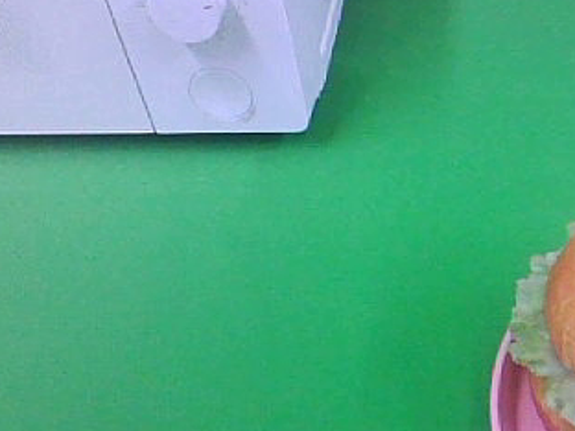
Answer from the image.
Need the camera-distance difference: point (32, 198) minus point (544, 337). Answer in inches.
The distance from the camera to point (32, 198) exceeds that to point (544, 337) by 7.8 inches.
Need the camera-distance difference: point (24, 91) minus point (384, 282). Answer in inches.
The distance from the camera to point (24, 91) exceeds that to point (384, 282) by 3.2 inches.
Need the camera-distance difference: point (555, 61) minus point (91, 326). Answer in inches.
The distance from the camera to point (555, 61) exceeds that to point (91, 326) by 3.7 inches.
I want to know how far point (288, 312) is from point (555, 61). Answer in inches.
Measured in 3D, the distance from point (288, 312) to point (555, 61) is 9.8 inches.
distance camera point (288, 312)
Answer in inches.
From the viewpoint of this photo, point (288, 312) is 18.4 inches away.
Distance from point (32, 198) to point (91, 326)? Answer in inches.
The estimated distance from point (32, 198) to point (91, 326) is 4.4 inches.
